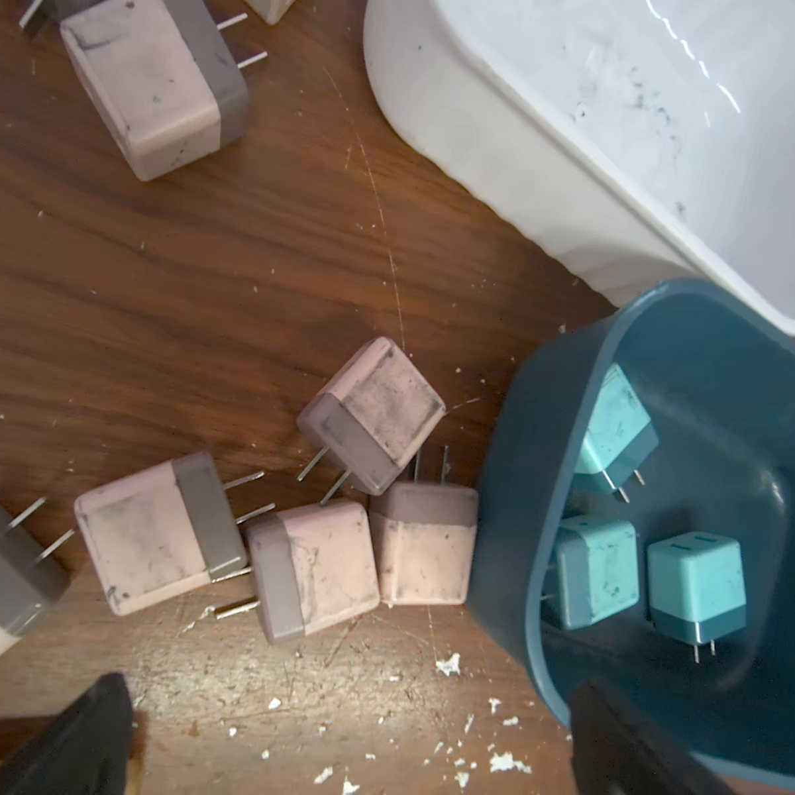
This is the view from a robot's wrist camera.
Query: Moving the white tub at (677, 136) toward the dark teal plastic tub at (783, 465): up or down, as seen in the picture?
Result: down
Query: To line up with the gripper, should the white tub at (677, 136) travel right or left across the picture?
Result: left
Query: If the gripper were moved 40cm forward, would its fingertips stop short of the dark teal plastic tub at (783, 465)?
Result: Nope
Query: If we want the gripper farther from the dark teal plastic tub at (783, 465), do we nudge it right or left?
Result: left
